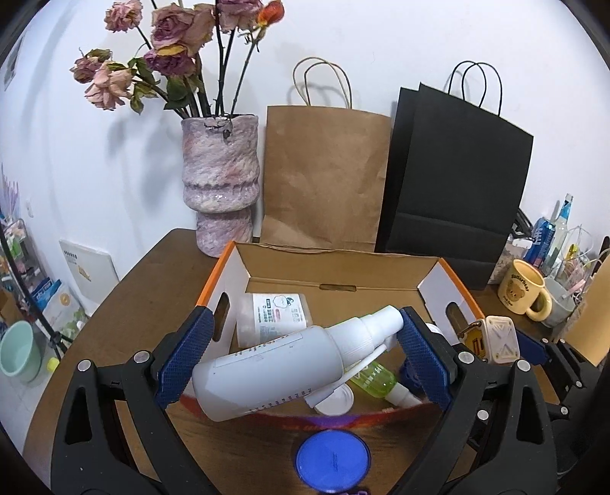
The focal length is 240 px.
> Which one is closer to the lens, the surface at (280, 227) or the surface at (397, 164), in this image? Reply in plain English.
Comparing the surface at (280, 227) with the surface at (397, 164), the nearer to the camera is the surface at (397, 164).
> What distance is the surface at (164, 394) from the camera at, in centimeters? Reply in plain English.
The surface at (164, 394) lies at roughly 5.5cm from the camera.
> What distance is the surface at (172, 316) from the camera at, in centimeters? Reply in plain English.
The surface at (172, 316) is at a depth of 27.0cm.
> Pick the farther one: the surface at (450, 302) or the surface at (361, 160). Reply in plain English.
Of the surface at (450, 302) and the surface at (361, 160), the one with the larger depth is the surface at (361, 160).
> How far does the surface at (206, 61) lie from the point of view of this shot, in centimeters? Reply in plain English.
The surface at (206, 61) appears at a camera distance of 31.8cm.
> Measure how far the surface at (206, 61) and the surface at (397, 164) are from each other. Answer in centimeters. Reply in plain English.
Taking depth into account, the surface at (206, 61) and the surface at (397, 164) are 39.4cm apart.
